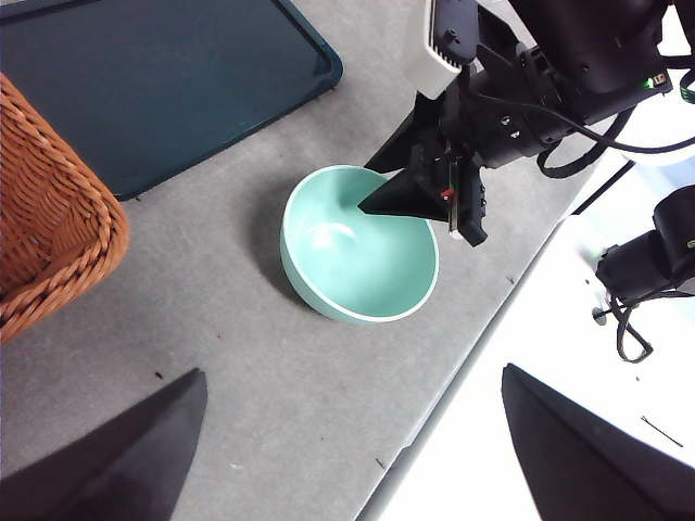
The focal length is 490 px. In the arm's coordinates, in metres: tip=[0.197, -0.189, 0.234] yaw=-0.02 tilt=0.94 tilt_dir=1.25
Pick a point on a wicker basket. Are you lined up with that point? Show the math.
Wicker basket: pixel (63, 225)
Going straight down, the gripper lands at: (222, 476)
Offset right in the picture ≈ -0.111 m
Offset up in the picture ≈ 0.121 m
Picture right, in the arm's axes = (cos(yaw), sin(yaw)) = (cos(-0.02), sin(-0.02)) = (1.000, -0.020)
Picture up, in the arm's axes = (-sin(yaw), cos(yaw)) = (0.020, 1.000)
Move = offset right · picture right + offset up · picture up = -0.111 · (1.000, -0.020) + 0.121 · (0.020, 1.000) = (-0.109, 0.123) m
Target = tip + move = (0.197, -0.189) + (-0.109, 0.123) = (0.088, -0.066) m
Distance to move = √((-0.109)² + 0.123²) = 0.164 m
Lined up (within 0.02 m)? 0.164 ≥ 0.02, so no
